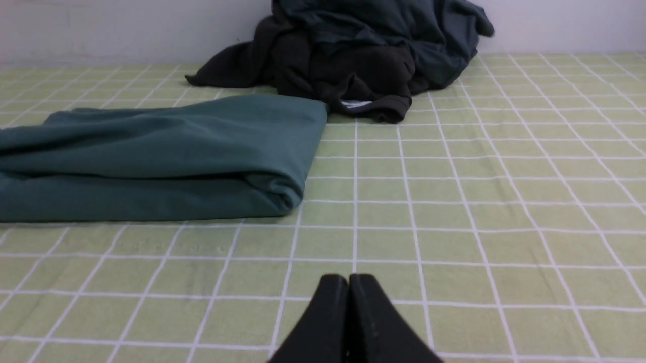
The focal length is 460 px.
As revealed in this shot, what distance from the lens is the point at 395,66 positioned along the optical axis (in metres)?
0.533

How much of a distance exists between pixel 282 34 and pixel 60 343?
41.9cm

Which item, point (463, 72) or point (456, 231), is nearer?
point (456, 231)

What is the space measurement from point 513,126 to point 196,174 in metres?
0.342

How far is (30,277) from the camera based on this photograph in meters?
0.331

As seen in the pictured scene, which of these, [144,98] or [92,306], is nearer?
[92,306]

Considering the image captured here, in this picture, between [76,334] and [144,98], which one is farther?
[144,98]

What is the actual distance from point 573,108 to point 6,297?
1.900 ft

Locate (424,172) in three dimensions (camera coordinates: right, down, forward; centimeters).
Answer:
(8.7, -1.6, 43.4)

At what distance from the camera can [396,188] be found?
1.359ft

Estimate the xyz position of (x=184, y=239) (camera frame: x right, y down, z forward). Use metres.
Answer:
(-0.116, 0.039, 0.361)

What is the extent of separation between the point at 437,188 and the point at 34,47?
685 millimetres

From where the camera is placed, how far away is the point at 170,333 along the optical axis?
28.8cm

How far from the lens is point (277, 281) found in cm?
32.2

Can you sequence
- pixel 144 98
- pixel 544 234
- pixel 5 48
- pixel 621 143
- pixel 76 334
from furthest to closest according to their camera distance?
pixel 5 48 > pixel 144 98 > pixel 621 143 > pixel 544 234 > pixel 76 334

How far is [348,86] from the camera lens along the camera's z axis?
54.3 centimetres

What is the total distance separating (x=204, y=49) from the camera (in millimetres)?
721

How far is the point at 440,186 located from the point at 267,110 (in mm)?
189

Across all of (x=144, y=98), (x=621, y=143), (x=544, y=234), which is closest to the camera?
(x=544, y=234)

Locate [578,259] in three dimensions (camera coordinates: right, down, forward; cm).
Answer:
(17.8, 5.1, 33.3)

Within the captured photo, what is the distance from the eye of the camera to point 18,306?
309 millimetres

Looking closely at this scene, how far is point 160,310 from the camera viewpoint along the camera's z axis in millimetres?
303

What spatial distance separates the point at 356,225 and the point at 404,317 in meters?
0.097
